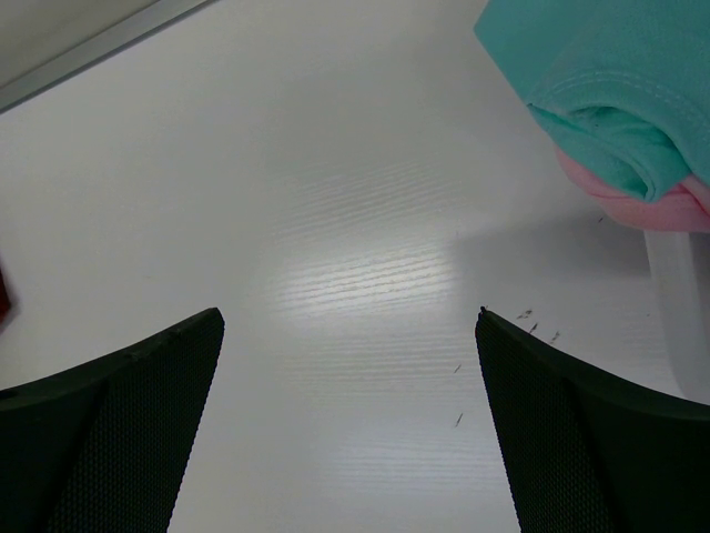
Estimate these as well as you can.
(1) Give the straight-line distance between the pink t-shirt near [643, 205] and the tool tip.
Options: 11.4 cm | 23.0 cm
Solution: 11.4 cm
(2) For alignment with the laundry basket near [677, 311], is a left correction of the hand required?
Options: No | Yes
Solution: No
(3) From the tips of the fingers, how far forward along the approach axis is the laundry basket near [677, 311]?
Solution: 1.0 cm
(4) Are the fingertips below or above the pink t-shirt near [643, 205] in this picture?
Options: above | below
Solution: below
